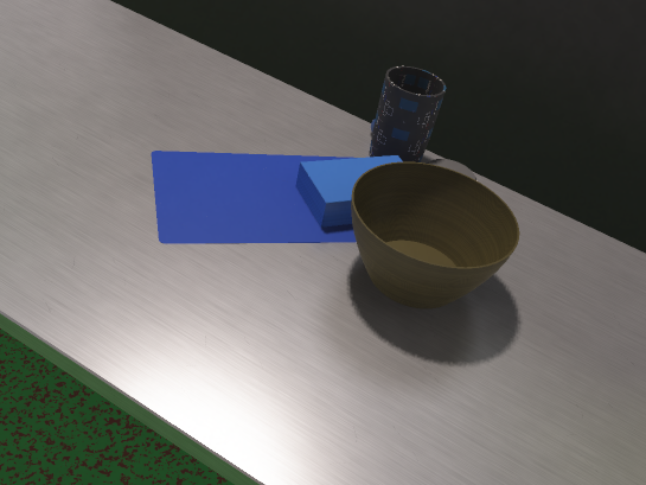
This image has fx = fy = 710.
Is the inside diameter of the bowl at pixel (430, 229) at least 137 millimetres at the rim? yes
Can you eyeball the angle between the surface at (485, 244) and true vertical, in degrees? 23
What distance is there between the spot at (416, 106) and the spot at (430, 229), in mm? 195
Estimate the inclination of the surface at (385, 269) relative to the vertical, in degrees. 21
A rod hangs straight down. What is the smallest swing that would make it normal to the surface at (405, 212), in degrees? 64
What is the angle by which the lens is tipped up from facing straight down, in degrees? 52
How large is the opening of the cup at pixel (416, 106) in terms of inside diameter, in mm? 86
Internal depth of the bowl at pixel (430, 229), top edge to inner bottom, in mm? 101
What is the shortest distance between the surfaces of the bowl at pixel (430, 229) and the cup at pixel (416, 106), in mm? 135
